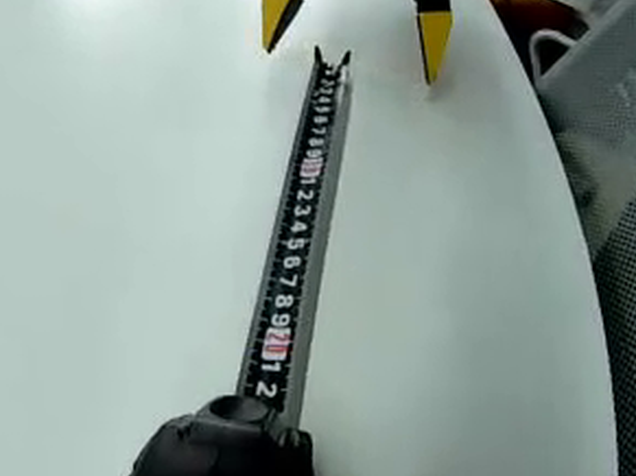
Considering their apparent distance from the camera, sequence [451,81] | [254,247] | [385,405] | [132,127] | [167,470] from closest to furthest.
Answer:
[167,470], [385,405], [254,247], [132,127], [451,81]

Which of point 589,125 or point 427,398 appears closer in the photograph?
point 427,398

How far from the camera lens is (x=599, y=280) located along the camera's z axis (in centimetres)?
26.7

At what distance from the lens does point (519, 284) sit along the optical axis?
0.225 metres

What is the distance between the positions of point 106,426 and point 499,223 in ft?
0.742

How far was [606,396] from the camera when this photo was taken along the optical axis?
0.190 metres

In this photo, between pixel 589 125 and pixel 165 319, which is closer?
pixel 165 319

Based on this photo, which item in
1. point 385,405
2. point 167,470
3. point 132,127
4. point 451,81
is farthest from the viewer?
point 451,81

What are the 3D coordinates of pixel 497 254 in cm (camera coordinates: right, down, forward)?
(9.6, 0.6, 23.6)

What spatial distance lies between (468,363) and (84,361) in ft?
0.574

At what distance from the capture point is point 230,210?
239mm

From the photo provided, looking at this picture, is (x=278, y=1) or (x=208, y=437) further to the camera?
(x=278, y=1)

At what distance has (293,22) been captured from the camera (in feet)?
1.230

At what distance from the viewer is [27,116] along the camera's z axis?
0.946 ft

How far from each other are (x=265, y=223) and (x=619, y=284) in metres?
0.223

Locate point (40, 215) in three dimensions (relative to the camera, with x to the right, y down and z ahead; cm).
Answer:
(-15.8, -1.9, 23.1)

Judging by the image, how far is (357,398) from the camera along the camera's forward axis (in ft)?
0.603

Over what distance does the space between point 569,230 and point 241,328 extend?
20.0cm

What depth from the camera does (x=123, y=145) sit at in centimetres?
26.8

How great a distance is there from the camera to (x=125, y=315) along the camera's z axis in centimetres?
19.8

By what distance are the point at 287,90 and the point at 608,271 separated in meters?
0.247

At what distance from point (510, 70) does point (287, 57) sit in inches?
7.42

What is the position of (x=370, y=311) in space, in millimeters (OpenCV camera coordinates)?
(24, 33, 209)
